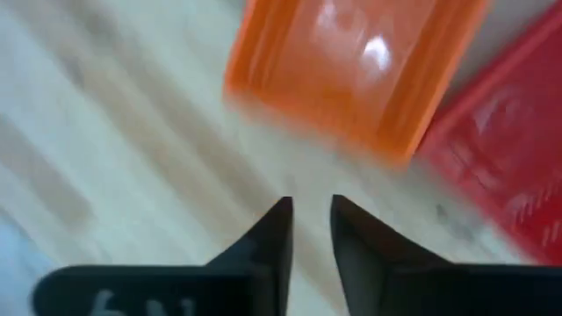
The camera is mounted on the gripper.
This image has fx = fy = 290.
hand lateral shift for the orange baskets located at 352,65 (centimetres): right 4.7
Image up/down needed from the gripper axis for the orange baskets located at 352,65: up
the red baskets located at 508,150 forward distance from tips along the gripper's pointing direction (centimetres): 13.9
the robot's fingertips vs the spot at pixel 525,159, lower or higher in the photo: lower
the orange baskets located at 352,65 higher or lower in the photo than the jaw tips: higher
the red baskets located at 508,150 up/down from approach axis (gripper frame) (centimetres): down 2.4
